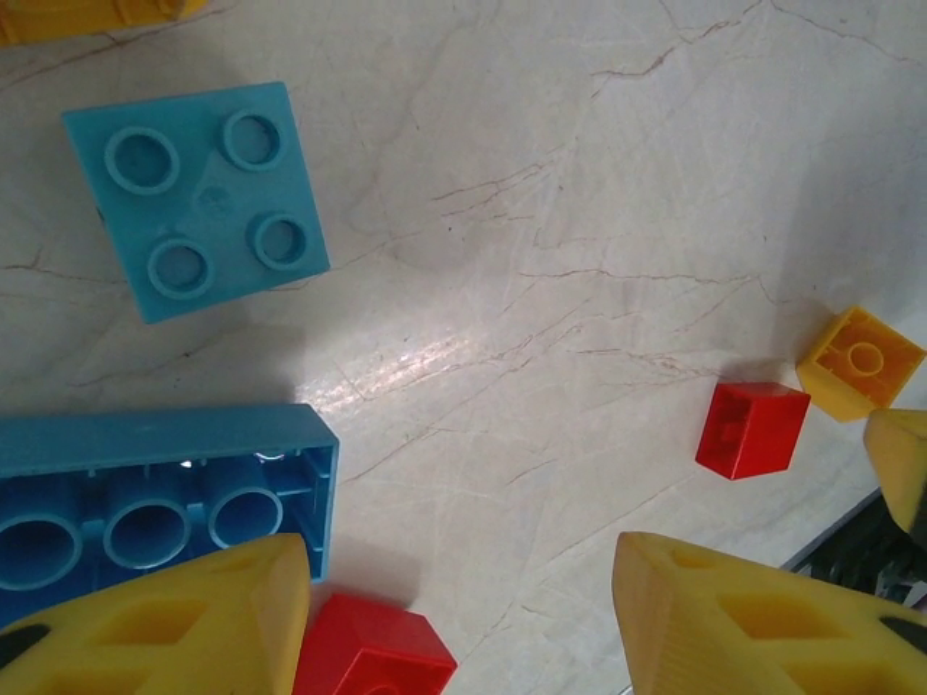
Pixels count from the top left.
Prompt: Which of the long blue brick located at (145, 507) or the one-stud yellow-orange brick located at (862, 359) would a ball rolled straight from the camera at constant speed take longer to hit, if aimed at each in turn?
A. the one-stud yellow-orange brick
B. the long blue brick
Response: A

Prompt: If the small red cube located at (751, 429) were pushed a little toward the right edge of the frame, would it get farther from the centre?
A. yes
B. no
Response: A

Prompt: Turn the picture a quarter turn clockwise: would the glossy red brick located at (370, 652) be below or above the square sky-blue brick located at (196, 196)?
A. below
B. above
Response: A

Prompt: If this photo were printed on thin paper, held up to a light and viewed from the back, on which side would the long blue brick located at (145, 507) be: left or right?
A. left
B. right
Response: B

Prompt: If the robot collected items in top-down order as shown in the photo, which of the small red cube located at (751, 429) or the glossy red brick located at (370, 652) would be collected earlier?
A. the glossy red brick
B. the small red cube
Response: B

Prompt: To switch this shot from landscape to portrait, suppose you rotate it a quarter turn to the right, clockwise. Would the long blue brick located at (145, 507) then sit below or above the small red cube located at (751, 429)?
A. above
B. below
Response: A

